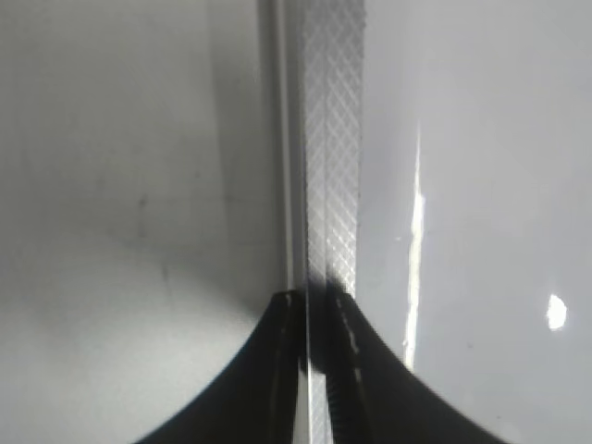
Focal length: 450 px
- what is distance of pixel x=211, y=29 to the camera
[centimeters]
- 9.3 centimeters
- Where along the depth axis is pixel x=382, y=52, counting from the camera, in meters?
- 0.106 meters
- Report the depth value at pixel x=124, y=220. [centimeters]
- 10.1 centimeters
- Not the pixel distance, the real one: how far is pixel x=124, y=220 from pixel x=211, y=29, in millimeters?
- 45 millimeters
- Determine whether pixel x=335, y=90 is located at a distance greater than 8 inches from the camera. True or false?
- false
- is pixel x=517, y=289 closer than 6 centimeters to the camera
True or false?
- false
